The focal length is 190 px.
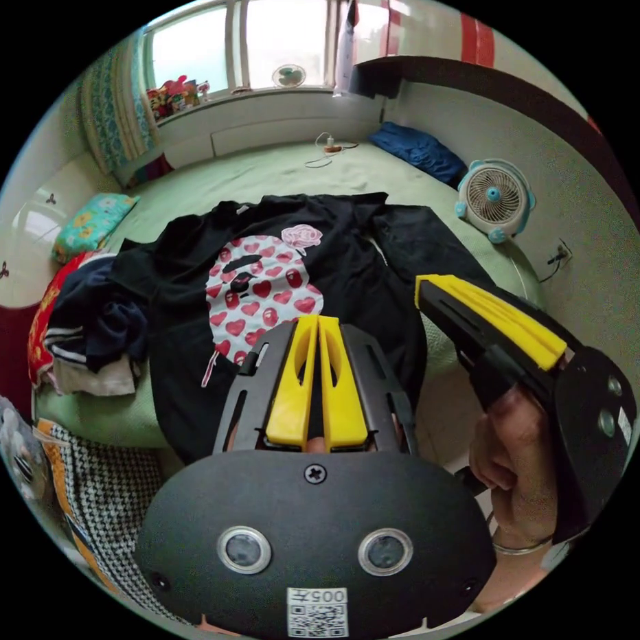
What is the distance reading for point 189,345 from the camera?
1.026ft

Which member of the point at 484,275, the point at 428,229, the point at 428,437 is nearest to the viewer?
the point at 484,275

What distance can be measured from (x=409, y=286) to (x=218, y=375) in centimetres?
38.3

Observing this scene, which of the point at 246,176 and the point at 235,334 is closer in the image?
the point at 235,334

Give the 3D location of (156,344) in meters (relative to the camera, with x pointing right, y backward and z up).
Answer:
(-0.334, -0.305, -0.046)

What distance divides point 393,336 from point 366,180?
0.675 m

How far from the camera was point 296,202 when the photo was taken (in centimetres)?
49.7

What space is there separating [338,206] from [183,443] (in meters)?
0.644

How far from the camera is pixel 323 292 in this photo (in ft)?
1.191

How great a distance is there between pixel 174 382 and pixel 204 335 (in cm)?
10.8

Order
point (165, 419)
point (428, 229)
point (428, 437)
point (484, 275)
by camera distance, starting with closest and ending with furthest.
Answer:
point (165, 419) < point (484, 275) < point (428, 229) < point (428, 437)

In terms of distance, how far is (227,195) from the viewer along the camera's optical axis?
23.13 inches

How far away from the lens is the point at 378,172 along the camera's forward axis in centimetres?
70.6

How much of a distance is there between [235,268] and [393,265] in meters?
0.341

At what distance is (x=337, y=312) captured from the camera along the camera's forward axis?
1.098 ft

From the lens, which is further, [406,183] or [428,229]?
[406,183]

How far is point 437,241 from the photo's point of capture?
0.427 metres

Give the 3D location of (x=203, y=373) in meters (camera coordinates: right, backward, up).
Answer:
(-0.203, -0.291, -0.092)

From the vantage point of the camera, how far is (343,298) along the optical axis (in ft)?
1.131

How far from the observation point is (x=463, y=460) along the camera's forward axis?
1.912 ft

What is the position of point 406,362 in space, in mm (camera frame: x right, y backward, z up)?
(145, -300, -71)

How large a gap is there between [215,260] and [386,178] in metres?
0.757

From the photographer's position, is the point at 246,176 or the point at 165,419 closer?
the point at 165,419
